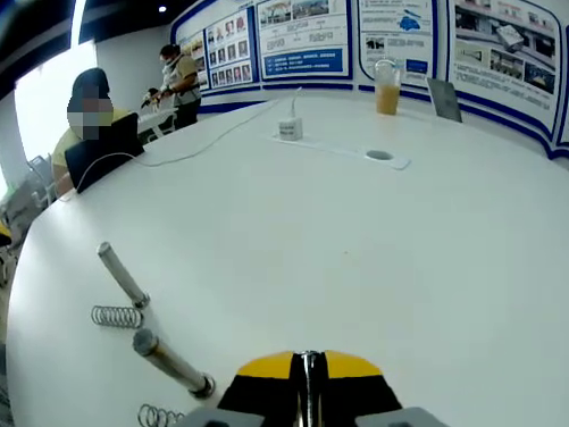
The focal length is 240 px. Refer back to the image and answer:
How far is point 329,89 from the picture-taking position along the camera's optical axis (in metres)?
2.126

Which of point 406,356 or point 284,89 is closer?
point 406,356

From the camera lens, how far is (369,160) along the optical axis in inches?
12.89

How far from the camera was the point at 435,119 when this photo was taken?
0.632 metres

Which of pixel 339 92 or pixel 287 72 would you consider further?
pixel 287 72

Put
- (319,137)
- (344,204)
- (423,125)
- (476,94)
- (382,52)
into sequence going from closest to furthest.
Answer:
(344,204) < (319,137) < (423,125) < (476,94) < (382,52)

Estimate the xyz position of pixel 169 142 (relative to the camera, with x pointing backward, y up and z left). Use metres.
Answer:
(-0.599, 0.205, 0.324)

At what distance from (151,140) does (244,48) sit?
1.703m

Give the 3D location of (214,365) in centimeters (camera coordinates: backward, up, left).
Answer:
(-11.3, -8.5, 4.3)

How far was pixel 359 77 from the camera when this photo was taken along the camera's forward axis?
6.096ft

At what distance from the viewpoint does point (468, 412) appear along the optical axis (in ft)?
0.202

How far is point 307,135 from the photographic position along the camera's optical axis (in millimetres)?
452

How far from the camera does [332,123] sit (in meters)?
0.537

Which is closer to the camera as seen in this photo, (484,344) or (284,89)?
(484,344)

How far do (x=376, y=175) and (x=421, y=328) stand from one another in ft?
0.691

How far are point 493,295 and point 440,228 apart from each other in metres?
0.085

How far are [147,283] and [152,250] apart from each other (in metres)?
0.044

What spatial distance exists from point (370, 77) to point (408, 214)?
2089 mm

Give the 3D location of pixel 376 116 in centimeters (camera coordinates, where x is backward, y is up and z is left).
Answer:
(-61.4, 28.7, -25.5)

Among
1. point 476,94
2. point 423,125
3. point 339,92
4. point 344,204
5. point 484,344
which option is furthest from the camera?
point 339,92

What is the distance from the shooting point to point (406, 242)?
0.179 m

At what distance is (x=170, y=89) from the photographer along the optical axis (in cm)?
191.4

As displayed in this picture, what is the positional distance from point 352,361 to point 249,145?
0.412 metres
